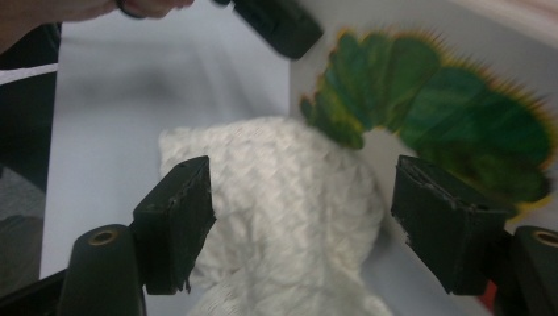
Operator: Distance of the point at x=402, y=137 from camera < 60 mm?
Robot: no
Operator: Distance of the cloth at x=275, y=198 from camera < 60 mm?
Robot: no
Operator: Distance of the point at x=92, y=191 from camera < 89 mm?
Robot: no
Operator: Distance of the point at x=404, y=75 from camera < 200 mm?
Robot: yes
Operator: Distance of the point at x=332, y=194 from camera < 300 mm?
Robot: yes
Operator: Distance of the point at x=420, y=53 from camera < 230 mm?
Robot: yes
